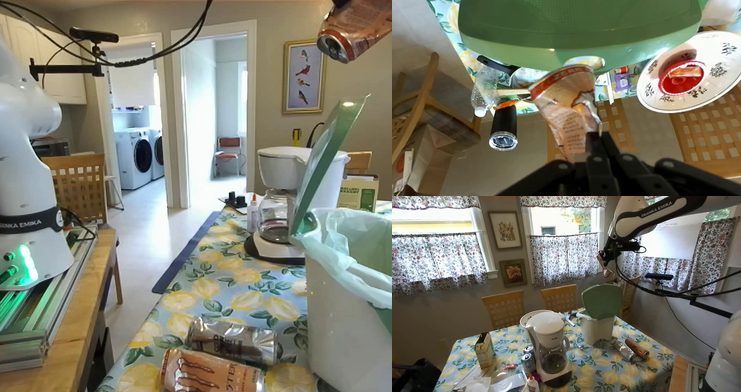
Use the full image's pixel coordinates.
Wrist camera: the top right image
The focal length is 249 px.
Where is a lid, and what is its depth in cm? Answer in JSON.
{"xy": [577, 31], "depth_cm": 23.7}
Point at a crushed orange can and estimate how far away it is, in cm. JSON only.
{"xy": [570, 109], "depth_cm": 16.7}
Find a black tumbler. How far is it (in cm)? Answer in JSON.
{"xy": [504, 123], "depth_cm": 84.5}
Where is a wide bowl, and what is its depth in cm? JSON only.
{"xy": [732, 57], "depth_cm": 76.9}
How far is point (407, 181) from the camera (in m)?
1.30
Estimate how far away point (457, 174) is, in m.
1.92
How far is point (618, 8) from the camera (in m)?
0.24
